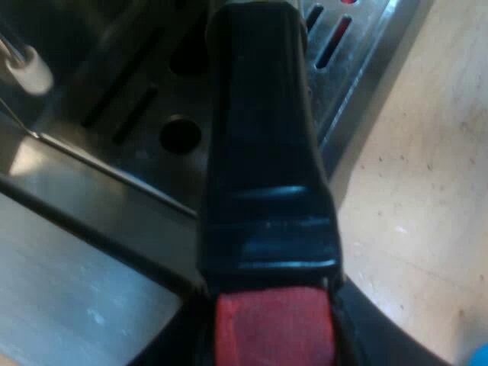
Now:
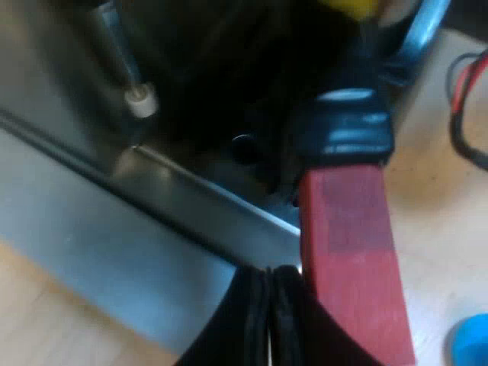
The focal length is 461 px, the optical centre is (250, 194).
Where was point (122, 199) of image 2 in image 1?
[19, 203]
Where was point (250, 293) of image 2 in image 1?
on the gripper
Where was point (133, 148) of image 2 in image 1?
[35, 136]
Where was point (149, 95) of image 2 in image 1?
[35, 62]
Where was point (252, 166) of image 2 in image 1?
[188, 154]
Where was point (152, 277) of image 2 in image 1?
[51, 306]
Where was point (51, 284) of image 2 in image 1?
out of view
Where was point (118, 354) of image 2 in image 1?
out of view
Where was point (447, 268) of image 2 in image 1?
[453, 280]
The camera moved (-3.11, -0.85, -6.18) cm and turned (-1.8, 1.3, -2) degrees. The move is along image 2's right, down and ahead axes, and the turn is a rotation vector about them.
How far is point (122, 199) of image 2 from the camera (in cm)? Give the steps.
Match in image 1: (19, 203)
Lens distortion: small
Corrected for the turn = (19, 203) rotated by (1.8, -1.3, 2) degrees = (6, 180)
Shift in x = 6 − 122 = -116 px
Pixels from centre = 6 − 250 = -244 px
Depth = (focal length × move right − pixels from centre × move ahead) / shift = (461 × (-3.11) − (-244) × (-6.18)) / (-116) = (-1433.71 − 1507.92) / (-116) = -2941.63 / (-116) = 25.4 cm
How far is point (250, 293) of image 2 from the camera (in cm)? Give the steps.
Match in image 1: it moves with the camera, so can't triangulate
Estimated depth ≈ 9.9 cm
